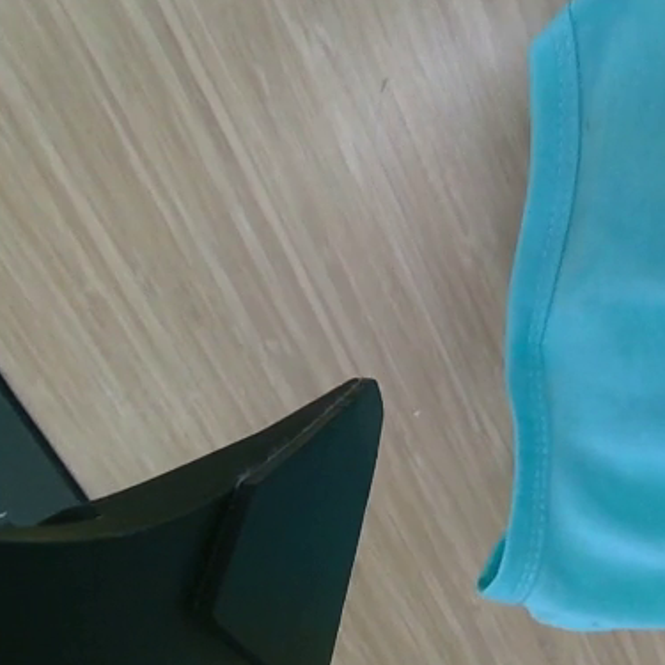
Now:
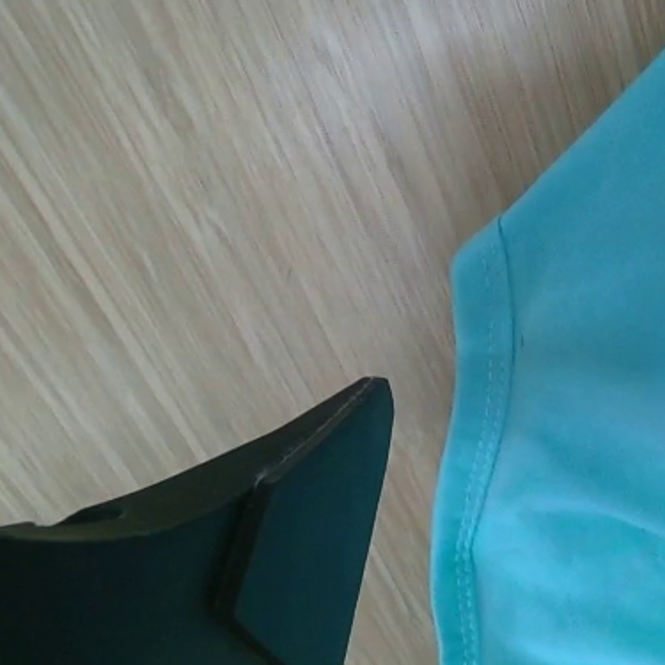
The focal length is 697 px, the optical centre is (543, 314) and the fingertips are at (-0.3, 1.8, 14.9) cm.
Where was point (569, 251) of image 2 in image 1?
[630, 32]
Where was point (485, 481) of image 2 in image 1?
[554, 269]
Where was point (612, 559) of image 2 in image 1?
out of view
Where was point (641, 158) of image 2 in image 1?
out of view
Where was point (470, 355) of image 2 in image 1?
[544, 136]
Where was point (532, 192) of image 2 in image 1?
out of view
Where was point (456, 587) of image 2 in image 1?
[528, 378]
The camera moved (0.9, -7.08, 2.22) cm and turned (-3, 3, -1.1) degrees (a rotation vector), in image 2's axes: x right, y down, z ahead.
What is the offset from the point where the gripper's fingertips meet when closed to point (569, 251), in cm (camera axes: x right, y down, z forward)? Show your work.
Same point in image 1: (630, 32)
Lens distortion: small
Corrected for the turn = (630, 32) rotated by (3, -3, 1.1) degrees = (601, -8)
Disparity in y = -8 - 251 = -259 px
Pixels from centre = -8 - 314 = -322 px
Depth = (focal length * move down - pixels from centre * move ahead) / disparity = (697 * (-7.08) - (-322) * 2.22) / (-259) = (-4934.76 - (-714.84)) / (-259) = -4219.92 / (-259) = 16.3 cm
Right of the camera = (x - centre x) * depth / focal length = (569 - 543) * 16.3 / 697 = 0.6 cm
Down from the camera = (y - centre y) * depth / focal length = (251 - 314) * 16.3 / 697 = -1.5 cm
Offset = (right, down, depth) - fingertips = (0.6, -1.5, 16.3) - (-0.3, 1.8, 14.9) = (0.9, -3.3, 1.4) cm
Would closing now pinch that exact spot? no
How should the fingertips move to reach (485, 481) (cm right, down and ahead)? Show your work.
Same point in image 1: (554, 269)
Lens distortion: small
Corrected for the turn = (554, 269) rotated by (3, -3, 1.1) degrees = (519, 232)
Disparity in y = 232 - 481 = -249 px
Pixels from centre = 232 - 314 = -82 px
Depth = (focal length * move down - pixels from centre * move ahead) / disparity = (697 * (-7.08) - (-82) * 2.22) / (-249) = (-4934.76 - (-182.04)) / (-249) = -4752.72 / (-249) = 19.1 cm
Right of the camera = (x - centre x) * depth / focal length = (485 - 543) * 19.1 / 697 = -1.6 cm
Down from the camera = (y - centre y) * depth / focal length = (481 - 314) * 19.1 / 697 = 4.6 cm
Offset = (right, down, depth) - fingertips = (-1.6, 4.6, 19.1) - (-0.3, 1.8, 14.9) = (-1.3, 2.8, 4.2) cm
Would closing now pinch that exact spot? no
